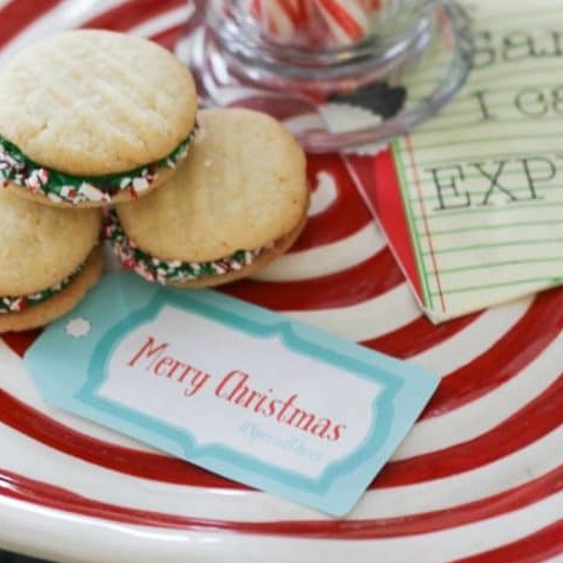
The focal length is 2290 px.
What's the camera depth reading for the sandwich cookie at column 89, row 120 in metres? Answer in JSON.
Answer: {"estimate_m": 0.459}
What's the camera depth reading for the gift tag at column 231, row 389 in metres? Answer in JSON.
Answer: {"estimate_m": 0.458}
